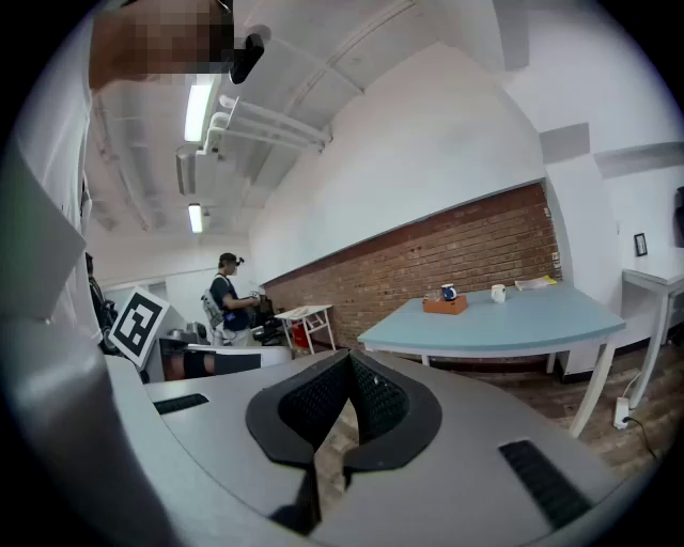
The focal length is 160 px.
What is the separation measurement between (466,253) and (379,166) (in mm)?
1059

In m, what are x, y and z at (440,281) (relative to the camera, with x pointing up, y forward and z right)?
(-0.063, 1.244, 0.761)

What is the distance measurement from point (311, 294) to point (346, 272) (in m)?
0.931

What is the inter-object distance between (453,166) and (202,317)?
5.372 meters

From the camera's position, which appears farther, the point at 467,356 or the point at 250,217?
the point at 250,217

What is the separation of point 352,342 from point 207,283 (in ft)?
13.355

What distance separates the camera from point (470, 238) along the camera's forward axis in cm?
103.7

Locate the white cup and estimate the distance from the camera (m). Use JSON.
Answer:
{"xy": [498, 293], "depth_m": 0.693}

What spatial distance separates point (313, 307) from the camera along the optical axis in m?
2.447

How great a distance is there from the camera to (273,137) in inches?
57.51

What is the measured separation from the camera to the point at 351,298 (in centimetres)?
199.1

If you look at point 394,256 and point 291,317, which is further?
point 291,317

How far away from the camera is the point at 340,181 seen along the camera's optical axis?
1652 mm

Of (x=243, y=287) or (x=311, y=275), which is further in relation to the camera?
(x=243, y=287)

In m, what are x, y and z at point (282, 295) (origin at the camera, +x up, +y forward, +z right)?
(-0.480, 3.441, -1.493)

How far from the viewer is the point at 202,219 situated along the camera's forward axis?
2.707 metres

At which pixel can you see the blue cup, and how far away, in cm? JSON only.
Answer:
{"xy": [449, 293], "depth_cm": 82.8}

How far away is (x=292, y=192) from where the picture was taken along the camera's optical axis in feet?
7.815

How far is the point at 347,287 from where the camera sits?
200.6cm
